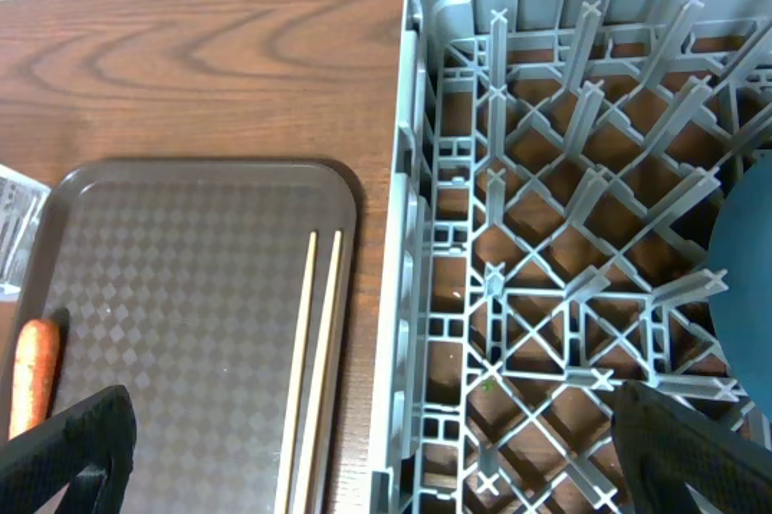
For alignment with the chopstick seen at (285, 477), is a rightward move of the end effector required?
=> No.
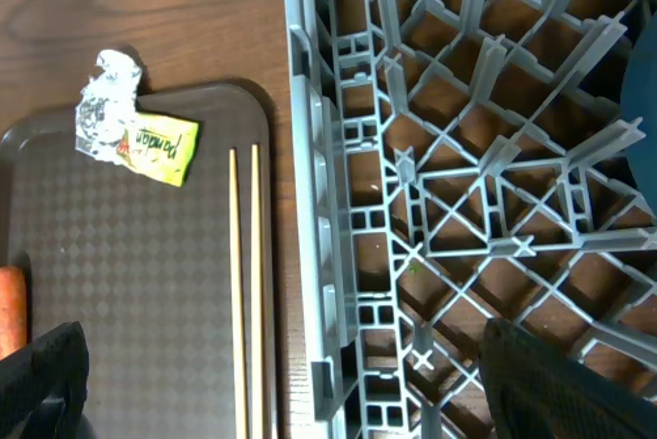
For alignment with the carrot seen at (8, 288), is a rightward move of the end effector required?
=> No.
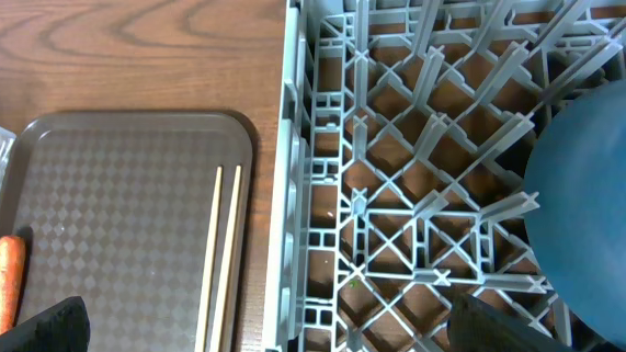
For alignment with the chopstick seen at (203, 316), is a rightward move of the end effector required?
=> No.
